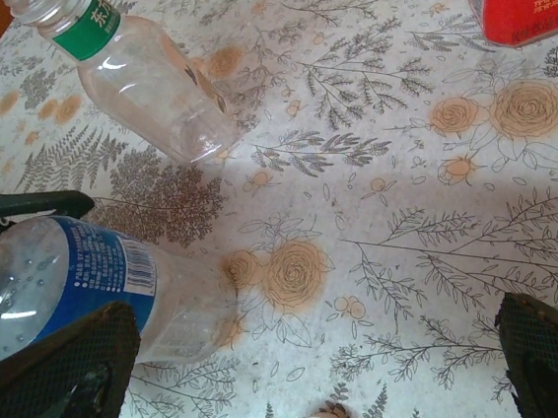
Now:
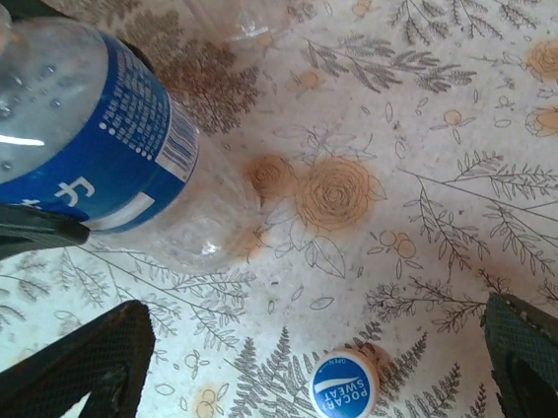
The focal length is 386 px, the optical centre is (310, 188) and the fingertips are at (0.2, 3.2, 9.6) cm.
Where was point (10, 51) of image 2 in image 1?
[0, 261]
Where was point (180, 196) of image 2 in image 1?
[156, 306]
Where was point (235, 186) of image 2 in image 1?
[210, 285]
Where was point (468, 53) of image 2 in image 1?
[382, 126]
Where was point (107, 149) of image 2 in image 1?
[85, 297]
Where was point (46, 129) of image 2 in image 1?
[39, 302]
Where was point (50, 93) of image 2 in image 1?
[34, 277]
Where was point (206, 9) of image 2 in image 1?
[174, 139]
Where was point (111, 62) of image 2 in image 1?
[69, 238]
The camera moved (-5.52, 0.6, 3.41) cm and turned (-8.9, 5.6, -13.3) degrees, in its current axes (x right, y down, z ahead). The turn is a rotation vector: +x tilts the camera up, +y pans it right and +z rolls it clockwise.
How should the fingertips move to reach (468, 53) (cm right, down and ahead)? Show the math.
In image 1: (382, 126)
Lens distortion: small
Without the rotation = (382, 126) rotated by (8.9, -5.6, 13.3) degrees = (365, 79)
Parallax in x = 365 - 468 = -103 px
Pixels from centre = 365 - 310 = 55 px
Depth = (focal length × move right - pixels from centre × move ahead) / parallax = (386 × (-5.52) - 55 × 3.41) / (-103) = (-2130.72 - 187.55) / (-103) = -2318.27 / (-103) = 22.5 cm
Right of the camera ≈ 9.4 cm
Down from the camera ≈ -7.9 cm
From the fingertips = (right, down, depth) - fingertips = (9.4, -7.9, 22.5) - (0.2, 3.2, 9.6) = (9.2, -11.1, 12.9) cm
Would closing now pinch that exact spot? no
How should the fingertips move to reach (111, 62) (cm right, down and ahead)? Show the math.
In image 1: (69, 238)
Lens distortion: small
Without the rotation = (69, 238) rotated by (8.9, -5.6, 13.3) degrees = (14, 114)
Parallax in x = 14 - 111 = -97 px
Pixels from centre = 14 - 310 = -296 px
Depth = (focal length × move right - pixels from centre × move ahead) / parallax = (386 × (-5.52) - (-296) × 3.41) / (-97) = (-2130.72 - (-1009.36)) / (-97) = -1121.36 / (-97) = 11.6 cm
Right of the camera = (x - centre x) × depth / focal length = (111 - 310) × 11.6 / 386 = -6.0 cm
Down from the camera = (y - centre y) × depth / focal length = (62 - 188) × 11.6 / 386 = -3.8 cm
From the fingertips = (right, down, depth) - fingertips = (-6.0, -3.8, 11.6) - (0.2, 3.2, 9.6) = (-6.2, -7.0, 2.0) cm
Would closing now pinch that exact spot? no
